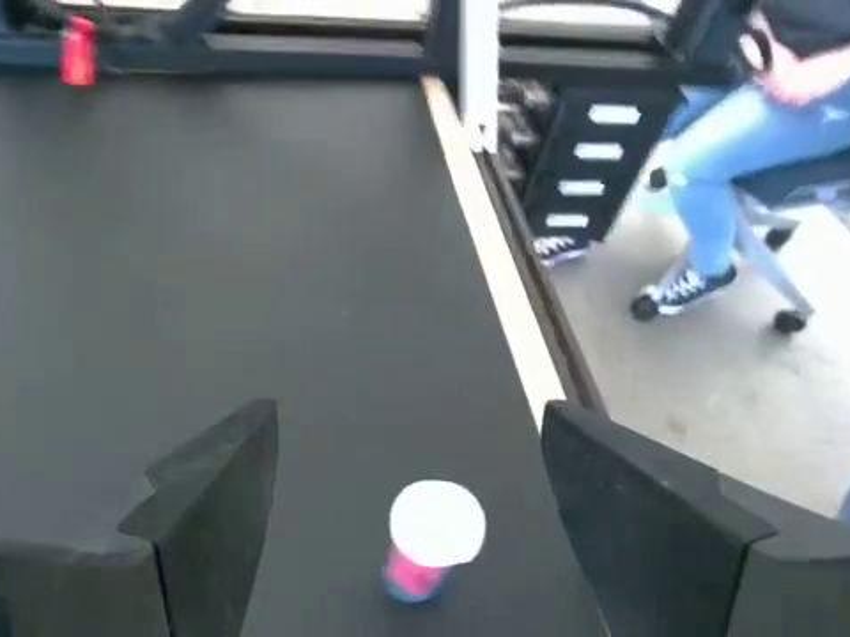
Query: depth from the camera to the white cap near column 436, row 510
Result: It's about 187 millimetres away.
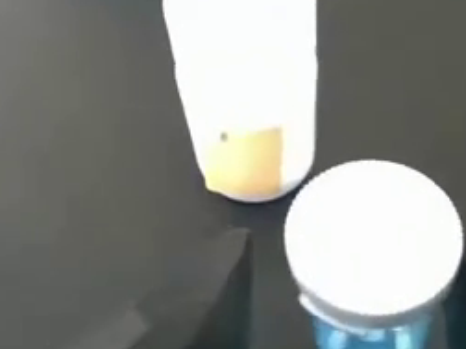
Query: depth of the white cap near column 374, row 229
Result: It's about 96 millimetres away.
